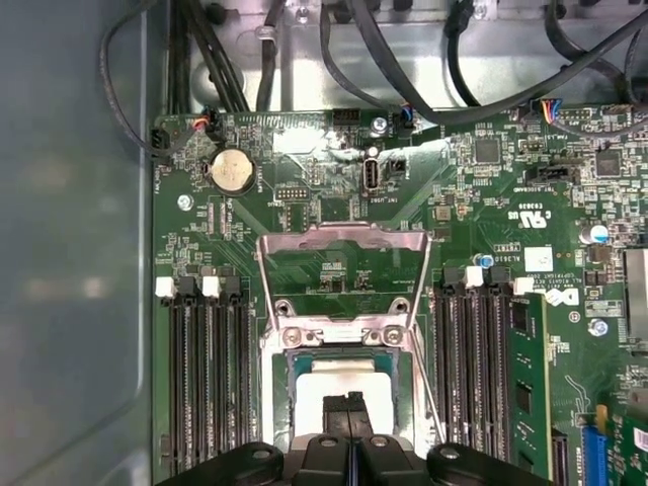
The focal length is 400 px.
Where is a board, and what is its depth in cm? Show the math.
Position in the image: (507, 192)
Opposite edges: (161, 297), (625, 297)
Apparent span = 625 - 161 = 464 px
Real span ~ 21.5 cm
Depth = focal length * real span / apparent span = 400 * 21.5 / 464 = 18.5 cm
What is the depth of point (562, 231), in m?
0.191
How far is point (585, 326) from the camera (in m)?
0.188
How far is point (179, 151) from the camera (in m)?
0.196
